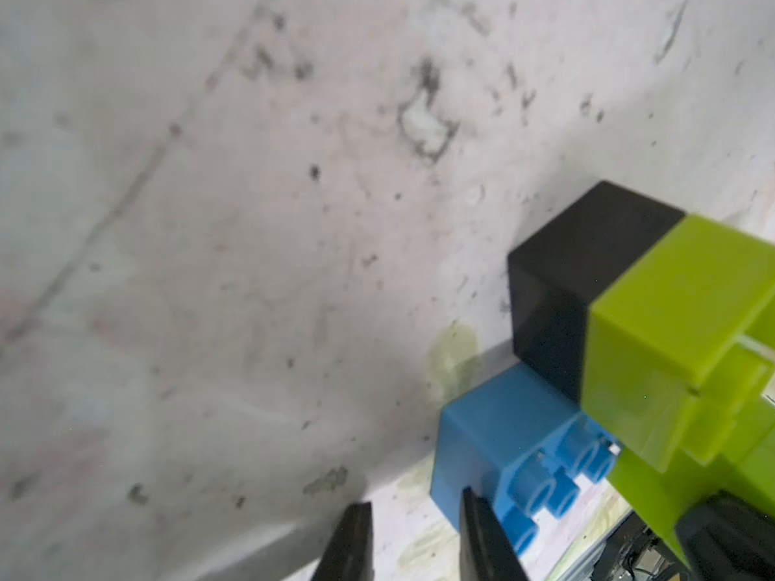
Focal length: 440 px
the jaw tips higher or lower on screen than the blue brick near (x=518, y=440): Lower.
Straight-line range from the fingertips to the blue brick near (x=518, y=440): 2.9 cm.
